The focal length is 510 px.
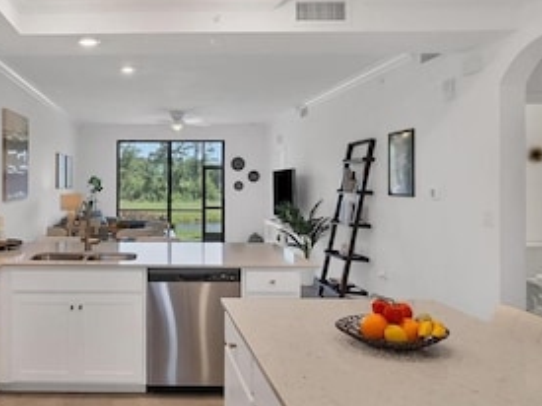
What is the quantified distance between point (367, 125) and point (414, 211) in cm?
142

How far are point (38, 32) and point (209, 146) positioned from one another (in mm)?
7442

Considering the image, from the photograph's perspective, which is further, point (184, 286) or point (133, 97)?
point (133, 97)

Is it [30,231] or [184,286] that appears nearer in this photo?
[184,286]

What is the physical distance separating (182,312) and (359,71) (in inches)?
151

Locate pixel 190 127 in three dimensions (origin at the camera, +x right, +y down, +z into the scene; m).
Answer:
(-1.71, -1.55, 10.37)

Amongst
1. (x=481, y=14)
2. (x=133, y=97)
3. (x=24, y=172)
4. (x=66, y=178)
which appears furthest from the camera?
(x=66, y=178)

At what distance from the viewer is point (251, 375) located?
1830 mm

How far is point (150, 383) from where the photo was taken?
3.37 m

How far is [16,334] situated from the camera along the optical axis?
307cm

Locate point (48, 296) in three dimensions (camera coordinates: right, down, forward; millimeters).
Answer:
(-1444, 614, 3107)

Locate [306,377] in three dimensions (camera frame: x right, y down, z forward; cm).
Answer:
(7, 47, 149)

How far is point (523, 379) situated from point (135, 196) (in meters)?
9.25

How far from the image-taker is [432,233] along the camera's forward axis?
5042 mm

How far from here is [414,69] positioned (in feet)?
17.3

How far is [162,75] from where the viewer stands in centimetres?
564

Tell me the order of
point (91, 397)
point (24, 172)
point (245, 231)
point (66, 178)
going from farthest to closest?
point (245, 231) → point (66, 178) → point (24, 172) → point (91, 397)

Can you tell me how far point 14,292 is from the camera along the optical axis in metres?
3.04

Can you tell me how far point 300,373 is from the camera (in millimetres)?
1520

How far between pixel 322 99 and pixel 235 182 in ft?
11.5

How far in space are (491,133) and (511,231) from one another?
2.32ft

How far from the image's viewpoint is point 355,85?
6654mm

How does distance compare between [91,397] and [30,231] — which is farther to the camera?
[30,231]
